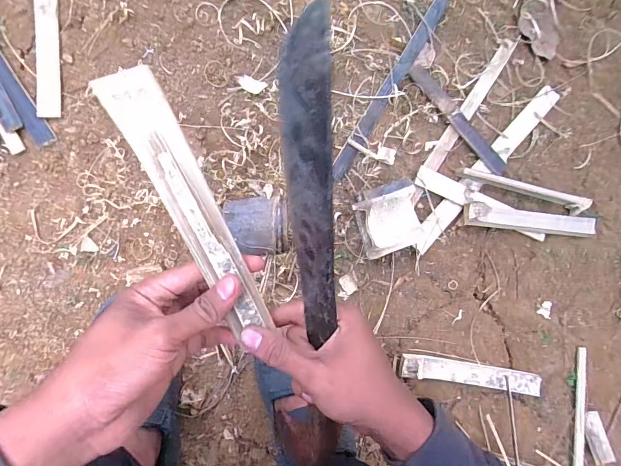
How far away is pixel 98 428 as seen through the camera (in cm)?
20.7

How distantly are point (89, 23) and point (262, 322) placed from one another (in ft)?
1.749

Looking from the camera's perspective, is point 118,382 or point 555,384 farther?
point 555,384

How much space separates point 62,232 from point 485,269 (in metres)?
0.607

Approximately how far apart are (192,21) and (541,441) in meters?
0.804

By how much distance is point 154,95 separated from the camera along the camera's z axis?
0.210 meters

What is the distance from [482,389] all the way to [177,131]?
53.5 cm

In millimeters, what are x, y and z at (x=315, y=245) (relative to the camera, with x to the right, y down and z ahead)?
(4, 9, 256)

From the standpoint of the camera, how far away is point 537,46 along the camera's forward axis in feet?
1.953

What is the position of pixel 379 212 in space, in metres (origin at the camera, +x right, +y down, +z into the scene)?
(0.103, -0.030, 0.538)

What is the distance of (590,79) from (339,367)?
2.187 feet

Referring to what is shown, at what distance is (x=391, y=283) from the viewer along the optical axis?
0.536 m

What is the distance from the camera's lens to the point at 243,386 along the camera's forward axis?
19.81 inches

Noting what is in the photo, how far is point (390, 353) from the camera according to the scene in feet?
1.715

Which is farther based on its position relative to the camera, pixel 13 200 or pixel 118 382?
pixel 13 200

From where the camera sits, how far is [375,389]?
25.8cm

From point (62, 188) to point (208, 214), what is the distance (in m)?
0.391

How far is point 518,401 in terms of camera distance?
0.532 meters

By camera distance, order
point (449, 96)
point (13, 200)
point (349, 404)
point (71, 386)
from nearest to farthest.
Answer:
point (71, 386), point (349, 404), point (13, 200), point (449, 96)

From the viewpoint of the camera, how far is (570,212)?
55.8 centimetres

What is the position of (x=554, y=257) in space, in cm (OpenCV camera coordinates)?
(37.5, 3.8, 55.1)

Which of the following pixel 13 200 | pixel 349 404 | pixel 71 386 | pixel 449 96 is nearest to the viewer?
pixel 71 386

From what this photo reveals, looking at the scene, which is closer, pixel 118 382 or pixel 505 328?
pixel 118 382
